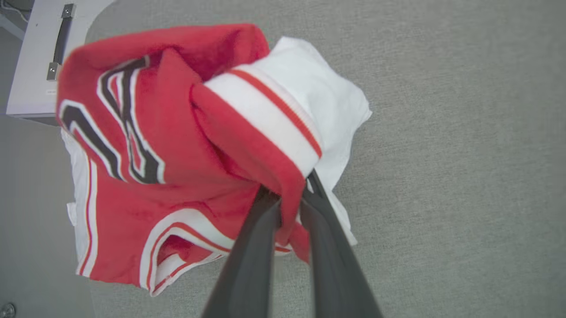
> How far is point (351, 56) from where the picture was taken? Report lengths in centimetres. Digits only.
21.3
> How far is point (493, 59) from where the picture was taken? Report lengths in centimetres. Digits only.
20.2
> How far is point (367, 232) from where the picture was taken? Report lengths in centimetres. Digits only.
19.3
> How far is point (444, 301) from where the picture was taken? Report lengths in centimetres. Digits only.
18.7
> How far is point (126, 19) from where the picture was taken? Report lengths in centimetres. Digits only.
26.1
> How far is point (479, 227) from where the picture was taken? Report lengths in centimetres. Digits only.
18.8
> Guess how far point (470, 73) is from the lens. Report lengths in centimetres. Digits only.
20.2
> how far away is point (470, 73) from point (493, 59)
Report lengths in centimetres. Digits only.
2.9
